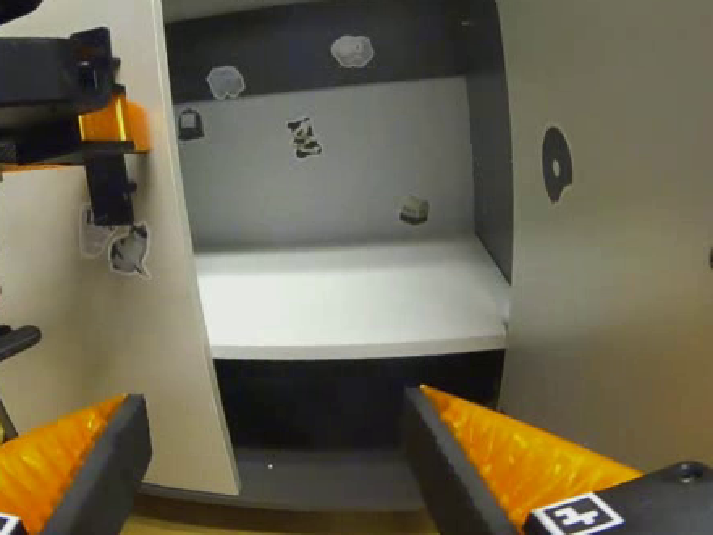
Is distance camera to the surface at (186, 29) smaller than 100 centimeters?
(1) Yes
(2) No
(1)
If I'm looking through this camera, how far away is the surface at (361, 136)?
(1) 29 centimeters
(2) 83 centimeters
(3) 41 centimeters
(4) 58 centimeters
(4)
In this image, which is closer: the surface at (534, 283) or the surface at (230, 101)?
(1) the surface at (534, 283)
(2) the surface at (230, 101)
(1)
